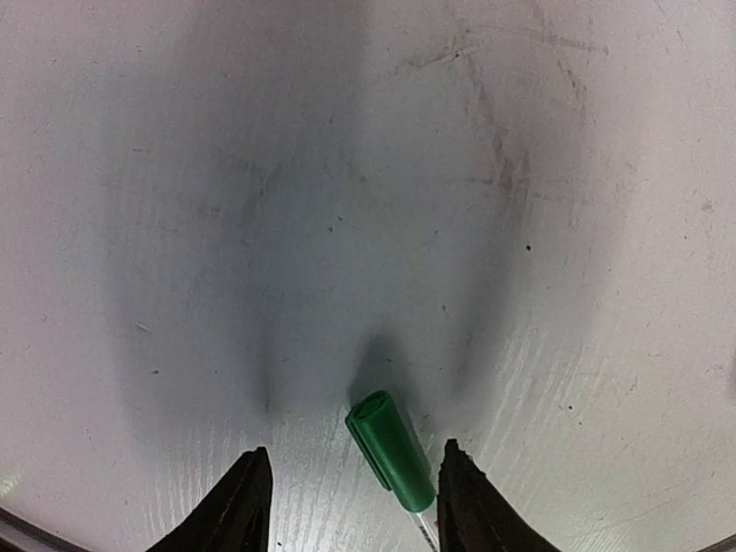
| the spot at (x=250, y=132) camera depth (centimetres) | 8 |
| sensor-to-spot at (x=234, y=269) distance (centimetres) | 9 |
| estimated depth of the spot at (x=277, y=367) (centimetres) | 10 |
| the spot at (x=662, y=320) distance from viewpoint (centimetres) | 10 |
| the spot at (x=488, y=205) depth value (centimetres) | 9 |
